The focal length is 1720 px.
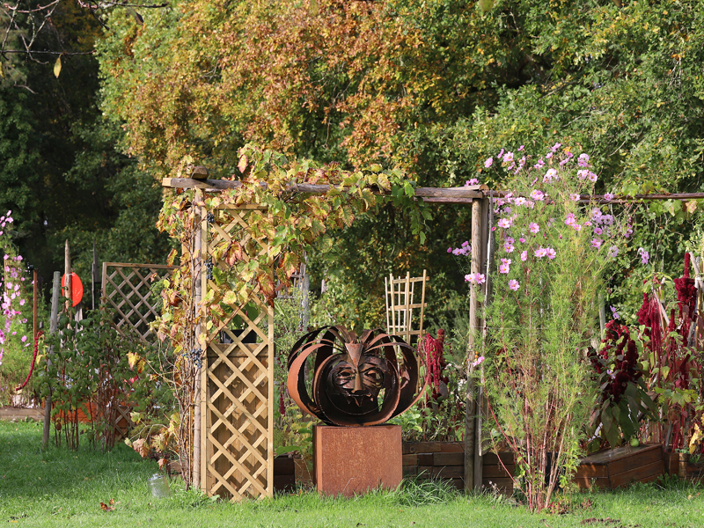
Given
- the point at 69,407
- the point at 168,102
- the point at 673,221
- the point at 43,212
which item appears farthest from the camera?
the point at 43,212

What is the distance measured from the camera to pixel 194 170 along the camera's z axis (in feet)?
32.2

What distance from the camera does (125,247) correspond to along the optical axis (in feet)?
117

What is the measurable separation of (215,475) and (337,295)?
53.6 ft

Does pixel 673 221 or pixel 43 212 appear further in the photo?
pixel 43 212

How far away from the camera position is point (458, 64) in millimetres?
22464

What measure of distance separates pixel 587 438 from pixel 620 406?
1.74 feet

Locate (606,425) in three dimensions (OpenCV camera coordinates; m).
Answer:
(1.55, 0.98, 10.44)

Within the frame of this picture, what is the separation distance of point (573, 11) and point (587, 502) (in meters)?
11.6

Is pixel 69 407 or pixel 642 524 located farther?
pixel 69 407

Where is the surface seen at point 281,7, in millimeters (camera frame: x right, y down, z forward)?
(-988, -3579, 23946)

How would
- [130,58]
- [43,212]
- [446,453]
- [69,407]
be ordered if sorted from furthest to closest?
1. [43,212]
2. [130,58]
3. [69,407]
4. [446,453]

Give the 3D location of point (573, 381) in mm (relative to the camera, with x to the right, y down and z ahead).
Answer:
(1181, 627, 9173)

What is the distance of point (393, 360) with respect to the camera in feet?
33.8

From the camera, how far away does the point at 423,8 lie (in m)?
20.8

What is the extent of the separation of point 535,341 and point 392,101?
13.3 m

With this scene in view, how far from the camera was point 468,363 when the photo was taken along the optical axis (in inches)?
410

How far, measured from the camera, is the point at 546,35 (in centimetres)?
1989

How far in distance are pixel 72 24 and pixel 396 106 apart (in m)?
19.9

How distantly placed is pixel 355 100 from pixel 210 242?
1254 cm

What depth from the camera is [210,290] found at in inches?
379

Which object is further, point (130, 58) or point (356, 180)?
point (130, 58)

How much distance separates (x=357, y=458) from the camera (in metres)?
9.91
